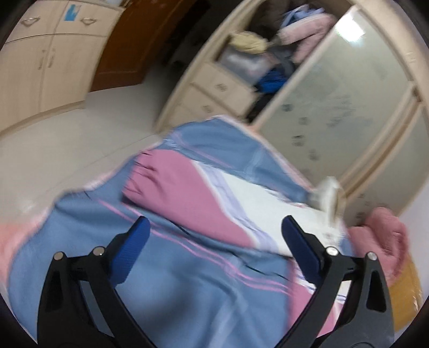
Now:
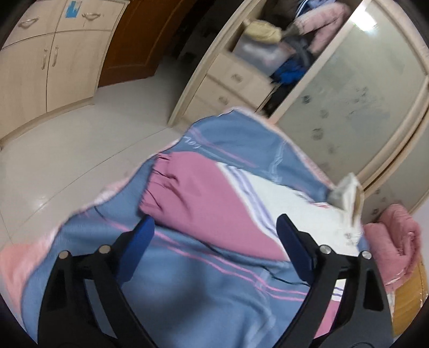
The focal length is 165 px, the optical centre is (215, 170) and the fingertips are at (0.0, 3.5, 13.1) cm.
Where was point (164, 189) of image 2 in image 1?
[145, 178]
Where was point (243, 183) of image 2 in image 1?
[216, 179]
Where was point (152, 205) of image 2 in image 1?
[133, 190]
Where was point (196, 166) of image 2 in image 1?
[174, 162]
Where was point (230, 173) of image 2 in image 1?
[205, 170]
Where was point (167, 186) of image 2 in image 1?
[147, 176]
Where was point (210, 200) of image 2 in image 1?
[184, 189]
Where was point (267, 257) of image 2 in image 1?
[236, 243]
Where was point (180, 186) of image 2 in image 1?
[159, 176]
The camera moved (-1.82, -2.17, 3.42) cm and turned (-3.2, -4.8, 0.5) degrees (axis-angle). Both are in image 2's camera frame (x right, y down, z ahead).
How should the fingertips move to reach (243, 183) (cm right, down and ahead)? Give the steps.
Match in image 1: (216, 179)
Lens distortion: small
Corrected for the turn = (216, 179) rotated by (3.2, 4.8, -0.5) degrees = (230, 170)
Disparity in x = 230 - 243 = -13 px
Pixels from centre = 230 - 215 = 15 px
Depth = (focal length * move right - pixels from centre * move ahead) / disparity = (165 * (-1.82) - 15 * 3.42) / (-13) = (-300.3 - 51.3) / (-13) = -351.6 / (-13) = 27.0 cm
Right of the camera = (x - centre x) * depth / focal length = (243 - 215) * 27.0 / 165 = 4.6 cm
Down from the camera = (y - centre y) * depth / focal length = (183 - 170) * 27.0 / 165 = 2.1 cm
From the fingertips = (right, down, depth) - fingertips = (4.6, 2.1, 27.0) - (0.0, 3.5, 13.1) = (4.6, -1.4, 13.9) cm
Would closing now pinch that exact spot? no
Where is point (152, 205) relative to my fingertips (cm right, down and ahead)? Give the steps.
Match in image 1: (133, 190)
Lens distortion: small
Corrected for the turn = (133, 190) rotated by (3.2, 4.8, -0.5) degrees = (150, 181)
Disparity in y = 181 - 205 = -24 px
Pixels from centre = 181 - 170 = 11 px
Depth = (focal length * move down - pixels from centre * move ahead) / disparity = (165 * (-2.17) - 11 * 3.42) / (-24) = (-358.05 - 37.62) / (-24) = -395.67 / (-24) = 16.5 cm
Right of the camera ~ -6.7 cm
Down from the camera ~ 3.8 cm
From the fingertips = (right, down, depth) - fingertips = (-6.7, 3.8, 16.5) - (0.0, 3.5, 13.1) = (-6.7, 0.3, 3.4) cm
Would closing now pinch that exact spot? no
